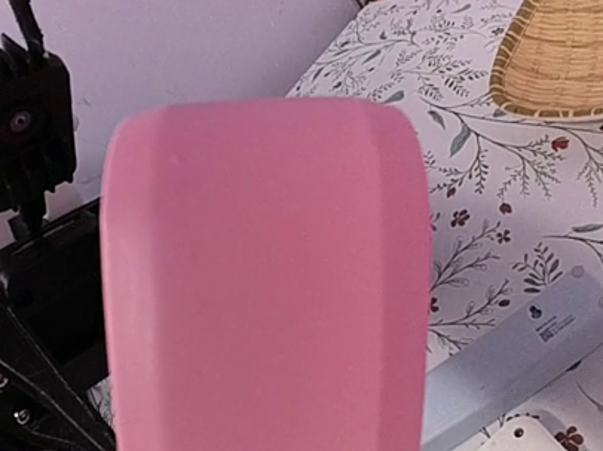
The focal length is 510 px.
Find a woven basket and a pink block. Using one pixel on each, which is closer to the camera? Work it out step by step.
Woven basket: pixel (585, 52), depth: about 35.6 cm
Pink block: pixel (266, 223), depth: about 4.4 cm
Depths: 4.4 < 35.6
Answer: pink block
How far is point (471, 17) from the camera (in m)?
0.507
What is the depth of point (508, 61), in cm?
38.7
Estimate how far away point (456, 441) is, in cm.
27.9
